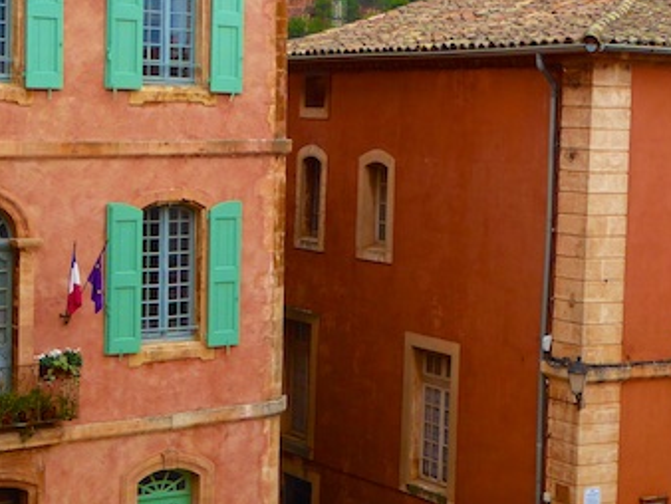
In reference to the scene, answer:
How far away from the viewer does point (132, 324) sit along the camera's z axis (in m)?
18.8

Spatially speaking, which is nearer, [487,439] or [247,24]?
[247,24]

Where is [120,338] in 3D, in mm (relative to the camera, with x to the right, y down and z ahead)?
(-2423, 971, 18731)

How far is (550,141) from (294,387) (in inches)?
314

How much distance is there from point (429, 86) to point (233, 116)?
569cm

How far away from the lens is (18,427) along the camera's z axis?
58.8 ft

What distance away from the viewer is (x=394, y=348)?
25099 mm

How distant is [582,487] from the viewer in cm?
2148

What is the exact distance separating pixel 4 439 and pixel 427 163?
8.78 metres

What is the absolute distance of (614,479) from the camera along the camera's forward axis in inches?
855

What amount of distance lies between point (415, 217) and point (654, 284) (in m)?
4.21

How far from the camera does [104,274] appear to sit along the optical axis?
18.6 metres

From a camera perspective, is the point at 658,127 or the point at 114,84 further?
the point at 658,127

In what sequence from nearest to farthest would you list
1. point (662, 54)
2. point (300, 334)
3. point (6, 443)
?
point (6, 443) < point (662, 54) < point (300, 334)

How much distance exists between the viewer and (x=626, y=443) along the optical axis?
71.6 ft

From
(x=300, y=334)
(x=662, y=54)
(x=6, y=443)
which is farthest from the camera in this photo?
(x=300, y=334)

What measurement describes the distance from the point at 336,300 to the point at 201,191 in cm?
772

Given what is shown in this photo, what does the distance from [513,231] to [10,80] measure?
7.73 metres

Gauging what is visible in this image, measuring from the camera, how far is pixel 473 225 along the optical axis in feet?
76.9

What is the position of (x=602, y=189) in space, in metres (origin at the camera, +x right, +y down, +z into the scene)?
(3.45, -0.81, 21.31)

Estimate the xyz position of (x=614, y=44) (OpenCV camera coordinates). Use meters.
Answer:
(3.52, -2.62, 20.78)

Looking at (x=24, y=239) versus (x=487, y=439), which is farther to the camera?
(x=487, y=439)

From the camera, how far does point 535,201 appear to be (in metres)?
22.2
